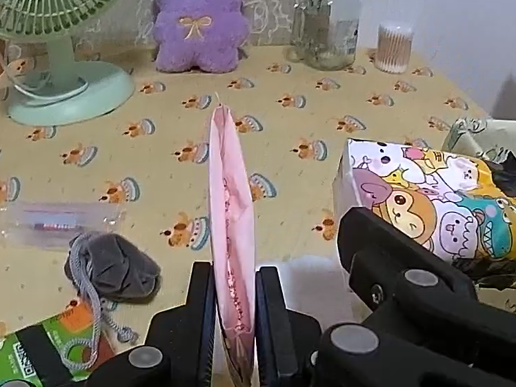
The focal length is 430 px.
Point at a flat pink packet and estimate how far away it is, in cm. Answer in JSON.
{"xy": [230, 208], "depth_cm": 10.9}
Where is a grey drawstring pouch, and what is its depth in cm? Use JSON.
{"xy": [111, 267], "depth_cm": 23.5}
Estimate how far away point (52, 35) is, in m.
0.414
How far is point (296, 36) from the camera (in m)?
0.626
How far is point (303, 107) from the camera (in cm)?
50.7
